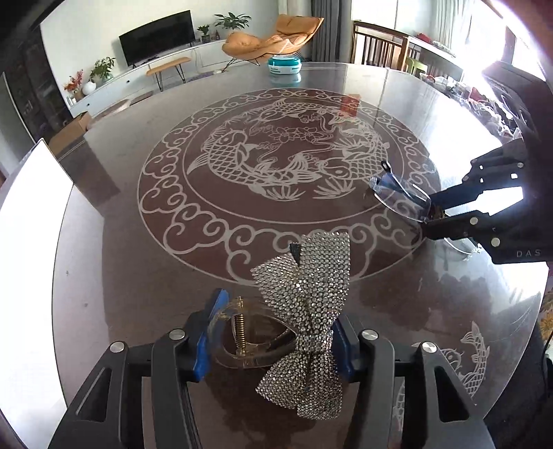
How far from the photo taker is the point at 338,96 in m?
0.30

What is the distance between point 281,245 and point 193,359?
10.6 centimetres

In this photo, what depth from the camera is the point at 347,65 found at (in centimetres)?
44.4

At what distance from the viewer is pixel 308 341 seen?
0.09 m

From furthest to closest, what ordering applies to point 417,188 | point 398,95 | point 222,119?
1. point 398,95
2. point 222,119
3. point 417,188

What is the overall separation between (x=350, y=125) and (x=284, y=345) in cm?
27.1

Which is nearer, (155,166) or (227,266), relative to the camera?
(227,266)

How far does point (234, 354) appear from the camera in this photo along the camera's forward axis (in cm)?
12.1

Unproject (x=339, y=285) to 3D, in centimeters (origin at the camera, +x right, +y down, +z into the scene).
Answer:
(3.4, 2.3, 10.2)

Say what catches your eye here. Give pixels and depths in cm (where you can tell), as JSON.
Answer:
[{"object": "round dark glass table", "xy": [121, 214]}, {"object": "orange lounge chair", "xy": [279, 32]}, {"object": "silver rhinestone bow", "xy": [307, 311], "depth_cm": 9.9}]

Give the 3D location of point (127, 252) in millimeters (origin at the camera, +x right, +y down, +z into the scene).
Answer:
(-130, 11, 162)

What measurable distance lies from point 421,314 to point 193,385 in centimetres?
17.0

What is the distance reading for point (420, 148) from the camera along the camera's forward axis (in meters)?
0.23

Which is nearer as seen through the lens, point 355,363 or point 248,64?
point 355,363

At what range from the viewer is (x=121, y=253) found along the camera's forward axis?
16.2cm

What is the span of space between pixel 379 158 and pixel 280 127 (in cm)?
12.6

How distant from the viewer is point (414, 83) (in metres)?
0.42

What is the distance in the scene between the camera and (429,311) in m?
0.13
